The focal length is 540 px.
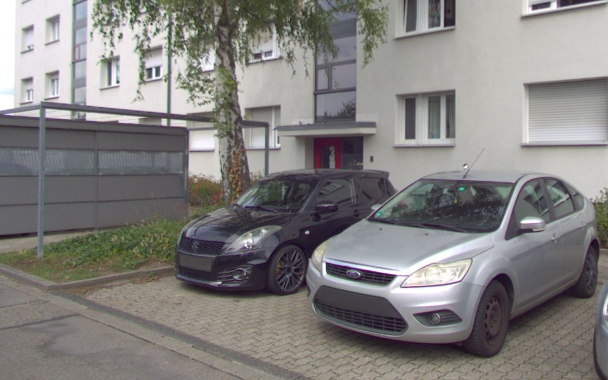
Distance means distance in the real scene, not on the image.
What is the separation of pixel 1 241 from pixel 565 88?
11598 millimetres

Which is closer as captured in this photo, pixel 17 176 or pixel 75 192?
pixel 17 176

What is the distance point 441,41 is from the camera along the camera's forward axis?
12.6m

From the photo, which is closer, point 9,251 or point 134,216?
point 9,251

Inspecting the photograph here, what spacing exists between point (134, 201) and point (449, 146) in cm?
735

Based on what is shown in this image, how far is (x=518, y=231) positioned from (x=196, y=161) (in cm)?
1606

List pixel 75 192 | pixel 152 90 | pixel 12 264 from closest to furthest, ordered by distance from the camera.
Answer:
1. pixel 12 264
2. pixel 75 192
3. pixel 152 90

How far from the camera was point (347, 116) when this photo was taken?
17.3 metres

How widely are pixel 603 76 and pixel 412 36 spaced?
468cm

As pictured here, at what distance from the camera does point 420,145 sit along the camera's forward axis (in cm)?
1350

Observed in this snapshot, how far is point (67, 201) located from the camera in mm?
11562

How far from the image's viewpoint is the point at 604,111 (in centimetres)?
1042

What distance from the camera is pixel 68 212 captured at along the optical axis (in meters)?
11.6

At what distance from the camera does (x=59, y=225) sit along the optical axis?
11.5m

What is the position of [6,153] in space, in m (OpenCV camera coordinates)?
(-5.63, -0.70, 10.76)

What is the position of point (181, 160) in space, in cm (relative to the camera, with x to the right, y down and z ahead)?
(-293, -71, 1338)

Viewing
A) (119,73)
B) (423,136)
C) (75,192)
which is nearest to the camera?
(75,192)

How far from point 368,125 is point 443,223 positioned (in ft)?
30.0

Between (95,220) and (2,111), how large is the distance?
3401 mm

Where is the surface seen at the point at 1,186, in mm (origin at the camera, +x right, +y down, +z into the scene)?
(-5667, -82, 10713)

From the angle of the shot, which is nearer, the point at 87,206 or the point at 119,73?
the point at 87,206

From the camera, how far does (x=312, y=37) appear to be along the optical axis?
12.7 meters

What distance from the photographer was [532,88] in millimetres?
11416
